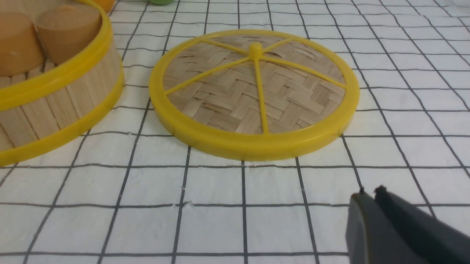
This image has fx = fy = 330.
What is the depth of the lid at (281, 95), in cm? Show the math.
Physical size ~ 21.1 cm
Opposite edges: (150, 95), (359, 95)
Apparent size = 359 - 150 = 209 px
Distance from the camera = focal length * physical size / apparent size = 330 * 21.1 / 209 = 33.3 cm
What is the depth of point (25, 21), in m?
0.335
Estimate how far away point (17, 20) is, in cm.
33.6
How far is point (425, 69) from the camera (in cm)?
40.6
